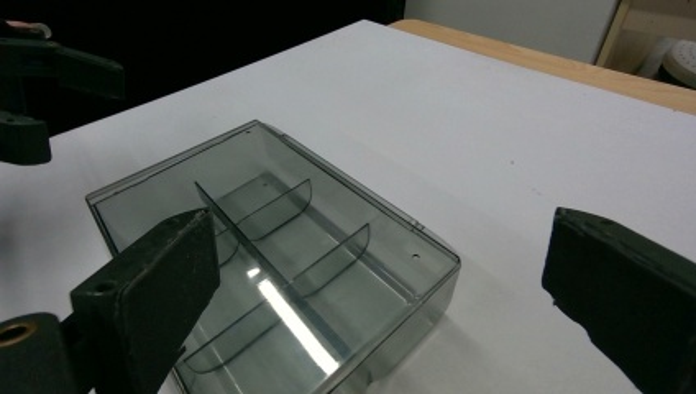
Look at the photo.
How far does the point at (45, 283) lie from the point of view of this shot? Roughly is fine. -> 23 cm.
depth of the box seen at (279, 247)
Roughly is fine. -> 24 cm.
Estimate depth: the point at (647, 69). Roughly is fine. -> 150 cm.
